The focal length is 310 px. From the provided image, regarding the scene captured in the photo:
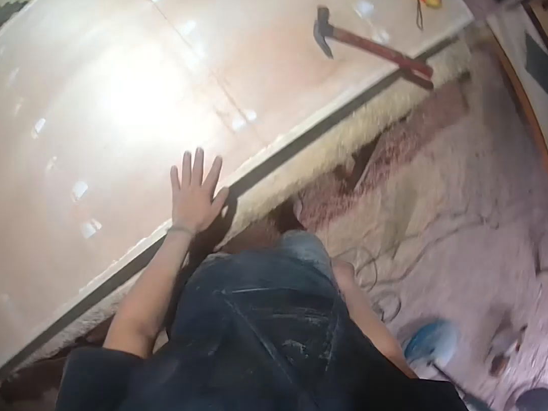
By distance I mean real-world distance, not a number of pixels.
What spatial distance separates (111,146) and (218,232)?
33.1 cm

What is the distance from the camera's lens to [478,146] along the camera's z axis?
161.1 cm

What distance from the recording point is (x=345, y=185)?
1.483 metres

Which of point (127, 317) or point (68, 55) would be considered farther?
point (68, 55)

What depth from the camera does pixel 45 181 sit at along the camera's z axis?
58.8 centimetres

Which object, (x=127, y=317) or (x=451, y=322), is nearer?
(x=127, y=317)

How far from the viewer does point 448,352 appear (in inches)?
61.94

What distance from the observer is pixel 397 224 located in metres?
1.553

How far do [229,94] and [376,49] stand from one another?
1.287 feet

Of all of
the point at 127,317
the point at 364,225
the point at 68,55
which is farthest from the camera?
the point at 364,225

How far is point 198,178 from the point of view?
2.084 ft

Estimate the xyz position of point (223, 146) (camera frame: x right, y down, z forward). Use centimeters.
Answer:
(-10.7, -12.6, 65.0)

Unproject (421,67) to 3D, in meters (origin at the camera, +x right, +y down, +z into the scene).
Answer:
(0.447, -0.408, 0.786)

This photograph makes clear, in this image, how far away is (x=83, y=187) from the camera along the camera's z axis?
60.6 cm

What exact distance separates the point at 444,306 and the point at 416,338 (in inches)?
10.31

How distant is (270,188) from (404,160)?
1.069 m

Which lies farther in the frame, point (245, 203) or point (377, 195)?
point (377, 195)

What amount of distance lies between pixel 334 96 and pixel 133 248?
57.5 centimetres

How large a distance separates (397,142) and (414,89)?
77.1cm

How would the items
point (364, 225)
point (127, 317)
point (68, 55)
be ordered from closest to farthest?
point (127, 317)
point (68, 55)
point (364, 225)

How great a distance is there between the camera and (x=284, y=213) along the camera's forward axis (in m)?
1.431

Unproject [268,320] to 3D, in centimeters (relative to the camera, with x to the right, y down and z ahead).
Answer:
(-0.5, 13.9, 35.9)

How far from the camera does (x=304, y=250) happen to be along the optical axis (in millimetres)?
677
